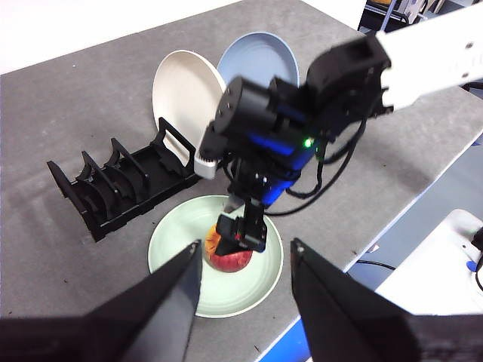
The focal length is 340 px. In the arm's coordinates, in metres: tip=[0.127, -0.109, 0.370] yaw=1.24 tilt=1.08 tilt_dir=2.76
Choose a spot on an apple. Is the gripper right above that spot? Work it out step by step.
Apple: pixel (232, 263)
Where the gripper would land: below the picture
Gap right in the picture ~ 0.008 m
Gap up in the picture ~ 0.158 m
Picture right, in the arm's axes = (cos(yaw), sin(yaw)) = (cos(1.24), sin(1.24)) = (0.325, 0.946)
Picture up, in the arm's axes = (-sin(yaw), cos(yaw)) = (-0.946, 0.325)
Move = gap right * picture right + gap up * picture up = 0.008 * (0.325, 0.946) + 0.158 * (-0.946, 0.325) = (-0.147, 0.059) m
Goal = tip + move = (0.127, -0.109) + (-0.147, 0.059) = (-0.020, -0.050) m
Length of the move = sqrt((-0.147)**2 + 0.059**2) = 0.158 m
Lined up (within 0.02 m)? 0.158 >= 0.02, so no
